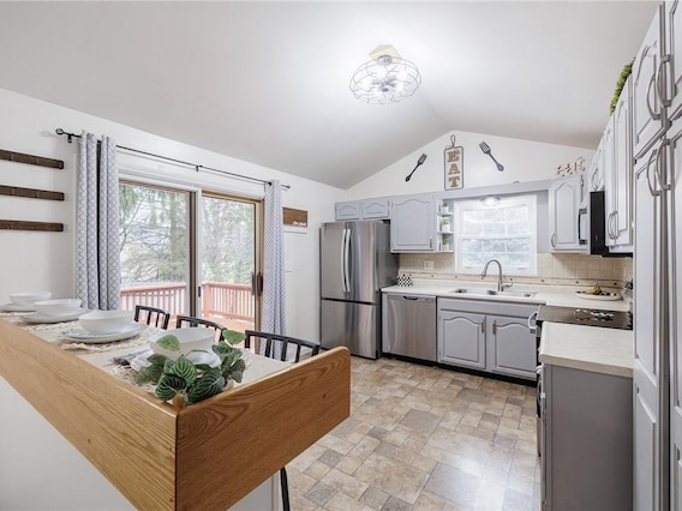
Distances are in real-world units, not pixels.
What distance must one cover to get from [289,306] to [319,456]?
6.58ft

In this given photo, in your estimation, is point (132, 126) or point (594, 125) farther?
point (594, 125)

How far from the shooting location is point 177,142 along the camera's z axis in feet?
9.02

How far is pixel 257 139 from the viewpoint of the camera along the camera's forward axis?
122 inches

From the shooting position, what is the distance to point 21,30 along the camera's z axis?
161 cm

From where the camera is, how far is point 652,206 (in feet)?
3.33

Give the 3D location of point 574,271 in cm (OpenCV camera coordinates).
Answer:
(245, 17, 353)

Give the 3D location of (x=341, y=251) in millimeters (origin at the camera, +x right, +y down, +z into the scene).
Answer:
(-2, -53, 4164)

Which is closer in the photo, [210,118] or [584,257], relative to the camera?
[210,118]

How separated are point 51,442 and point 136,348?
378 mm

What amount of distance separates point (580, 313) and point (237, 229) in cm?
316

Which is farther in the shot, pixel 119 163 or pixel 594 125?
pixel 594 125

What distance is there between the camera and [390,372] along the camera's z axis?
3.60 metres

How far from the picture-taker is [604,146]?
2.13m

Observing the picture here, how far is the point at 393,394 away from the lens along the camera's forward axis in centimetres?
306

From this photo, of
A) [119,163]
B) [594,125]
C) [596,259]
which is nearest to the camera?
[119,163]

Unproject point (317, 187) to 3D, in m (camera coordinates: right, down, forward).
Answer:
(-0.33, -0.92, 4.39)

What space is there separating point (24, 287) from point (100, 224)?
550 millimetres

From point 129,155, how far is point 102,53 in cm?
74

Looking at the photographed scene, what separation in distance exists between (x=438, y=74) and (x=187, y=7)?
1.91 m

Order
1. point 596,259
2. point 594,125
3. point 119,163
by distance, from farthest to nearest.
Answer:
point 596,259 → point 594,125 → point 119,163

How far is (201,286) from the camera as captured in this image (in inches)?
117

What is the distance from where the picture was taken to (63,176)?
6.78ft
